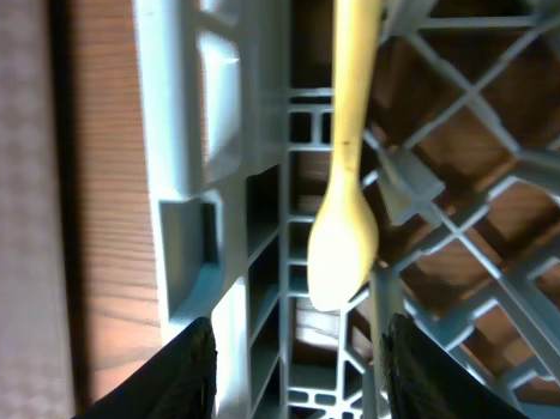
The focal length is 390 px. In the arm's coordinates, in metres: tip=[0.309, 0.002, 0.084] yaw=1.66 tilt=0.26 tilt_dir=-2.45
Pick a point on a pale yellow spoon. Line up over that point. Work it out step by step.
Pale yellow spoon: pixel (342, 246)
Spot straight below the gripper: (317, 259)
Error right in the picture ≈ 0.011 m
Error up in the picture ≈ 0.006 m
Picture right, in the arm's axes = (cos(yaw), sin(yaw)) = (cos(1.66), sin(1.66)) = (-0.089, 0.996)
Picture up, in the arm's axes = (-sin(yaw), cos(yaw)) = (-0.996, -0.089)
Move = error right · picture right + error up · picture up = 0.011 · (-0.089, 0.996) + 0.006 · (-0.996, -0.089) = (-0.007, 0.010) m
New position = tip + move = (0.309, 0.002) + (-0.007, 0.010) = (0.302, 0.012) m
Length of the move = √((-0.007)² + 0.010²) = 0.012 m
Lined up to begin with (within 0.02 m)? 0.012 < 0.02, so yes
